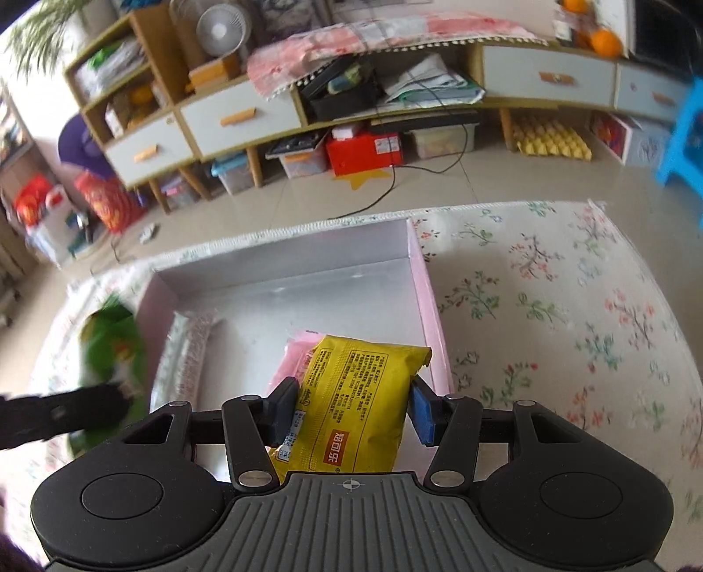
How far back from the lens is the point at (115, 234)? About 47.2in
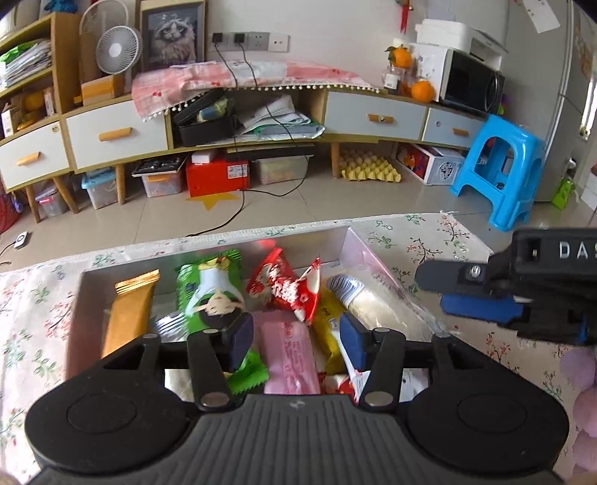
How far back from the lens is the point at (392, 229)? About 13.4in
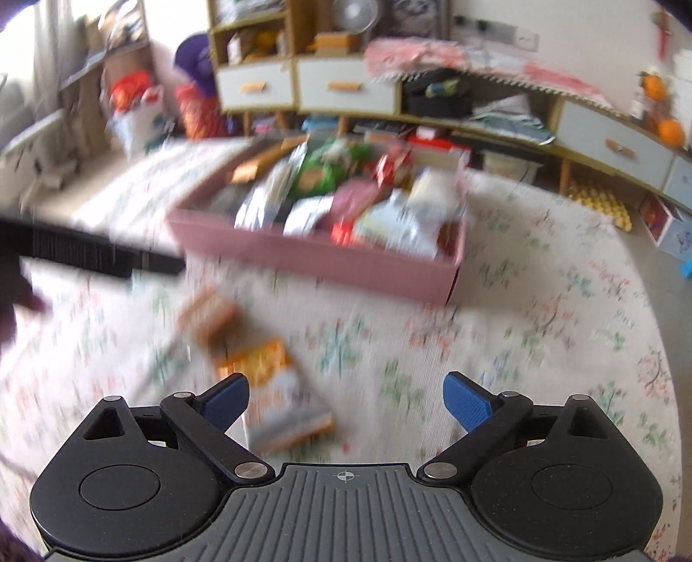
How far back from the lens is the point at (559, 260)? About 10.4in
